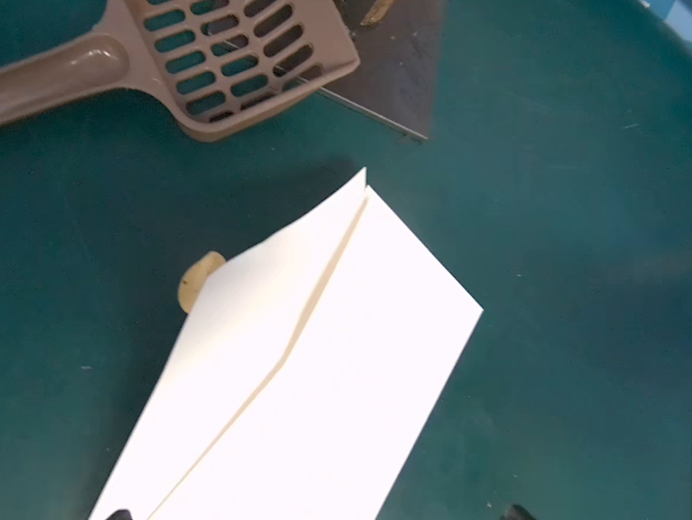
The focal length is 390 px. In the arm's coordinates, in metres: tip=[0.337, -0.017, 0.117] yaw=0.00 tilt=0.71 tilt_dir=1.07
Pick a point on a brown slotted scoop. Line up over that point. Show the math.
Brown slotted scoop: at (221, 31)
Spot straight below the gripper: (235, 424)
Gap right in the picture ~ -0.013 m
Gap up in the picture ~ 0.191 m
Picture right, in the arm's axes = (cos(yaw), sin(yaw)) = (cos(0.00), sin(0.00)) = (1.000, 0.000)
Picture up, in the arm's axes = (-sin(yaw), cos(yaw)) = (0.000, 1.000)
Move = gap right * picture right + gap up * picture up = -0.013 * (1.000, 0.000) + 0.191 * (0.000, 1.000) = (-0.013, 0.191) m
New position = tip + move = (0.337, -0.017) + (-0.013, 0.191) = (0.324, 0.174) m
Length of the move = sqrt((-0.013)**2 + 0.191**2) = 0.191 m
Already lined up (within 0.02 m)? 0.191 >= 0.02, so no
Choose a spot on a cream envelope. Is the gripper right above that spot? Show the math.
Cream envelope: at (326, 332)
Spot straight below the gripper: (235, 424)
Gap right in the picture ~ 0.048 m
Gap up in the picture ~ 0.042 m
Picture right, in the arm's axes = (cos(yaw), sin(yaw)) = (cos(0.00), sin(0.00)) = (1.000, 0.000)
Picture up, in the arm's axes = (-sin(yaw), cos(yaw)) = (0.000, 1.000)
Move = gap right * picture right + gap up * picture up = 0.048 * (1.000, 0.000) + 0.042 * (0.000, 1.000) = (0.048, 0.042) m
New position = tip + move = (0.337, -0.017) + (0.048, 0.042) = (0.385, 0.025) m
Length of the move = sqrt(0.048**2 + 0.042**2) = 0.064 m
Lined up (within 0.02 m)? 0.064 >= 0.02, so no
